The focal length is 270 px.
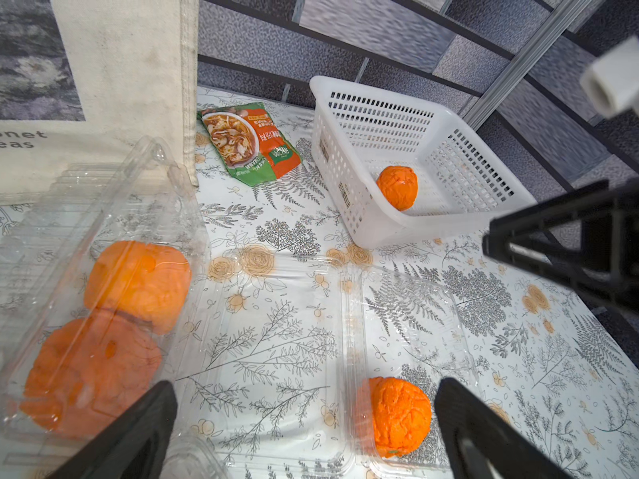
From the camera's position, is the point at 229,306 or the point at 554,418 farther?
the point at 554,418

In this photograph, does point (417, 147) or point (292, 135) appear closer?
point (292, 135)

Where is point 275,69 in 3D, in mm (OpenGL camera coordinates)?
(-85, 302, -504)

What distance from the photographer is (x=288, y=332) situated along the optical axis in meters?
0.273

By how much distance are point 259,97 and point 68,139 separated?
1.213ft

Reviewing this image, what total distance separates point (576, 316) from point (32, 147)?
31.43 inches

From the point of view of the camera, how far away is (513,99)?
71.4 cm

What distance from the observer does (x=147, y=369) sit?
0.174m

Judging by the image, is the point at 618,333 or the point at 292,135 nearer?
the point at 292,135

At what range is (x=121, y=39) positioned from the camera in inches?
7.65

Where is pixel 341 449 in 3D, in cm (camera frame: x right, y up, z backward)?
(1.8, -17.1, -23.7)

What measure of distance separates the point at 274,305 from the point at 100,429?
17.3 cm

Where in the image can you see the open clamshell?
(288, 331)

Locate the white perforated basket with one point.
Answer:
(330, 136)

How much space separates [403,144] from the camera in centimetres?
55.5

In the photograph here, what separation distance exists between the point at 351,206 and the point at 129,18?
27.0 cm

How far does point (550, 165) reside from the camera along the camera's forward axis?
65.2 centimetres

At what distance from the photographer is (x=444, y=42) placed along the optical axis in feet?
1.942

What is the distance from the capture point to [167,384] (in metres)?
0.089
